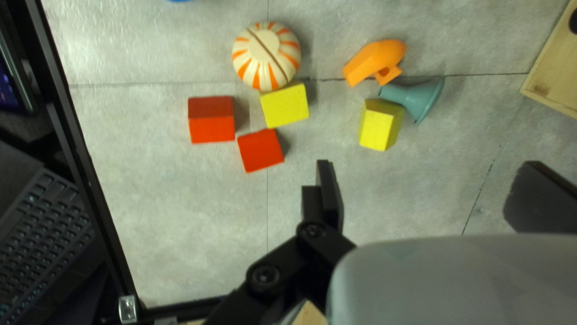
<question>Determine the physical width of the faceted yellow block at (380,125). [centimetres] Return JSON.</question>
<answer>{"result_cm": 4.1}</answer>
